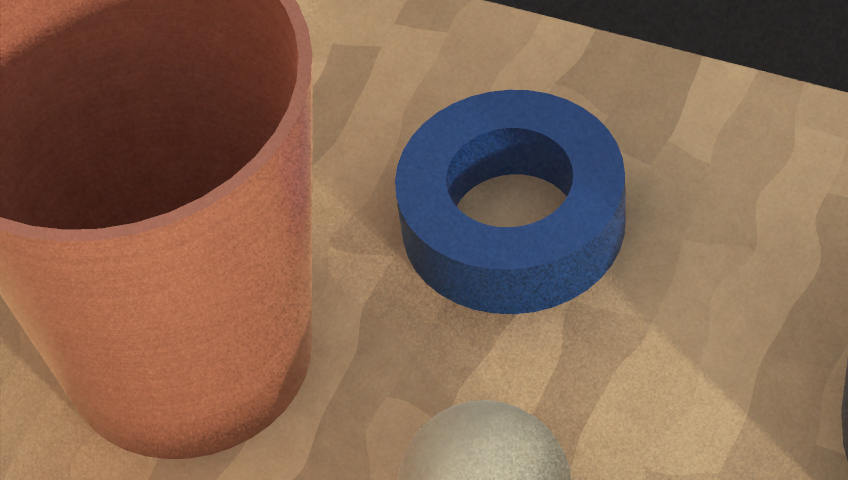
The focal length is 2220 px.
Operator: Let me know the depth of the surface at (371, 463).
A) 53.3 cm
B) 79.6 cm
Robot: A)
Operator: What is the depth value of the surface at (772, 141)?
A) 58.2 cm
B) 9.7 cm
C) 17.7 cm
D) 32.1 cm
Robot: A)
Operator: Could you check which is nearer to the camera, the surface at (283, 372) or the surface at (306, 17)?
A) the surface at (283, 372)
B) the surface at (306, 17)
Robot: A)
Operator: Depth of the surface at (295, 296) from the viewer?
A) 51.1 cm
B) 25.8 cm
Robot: A)
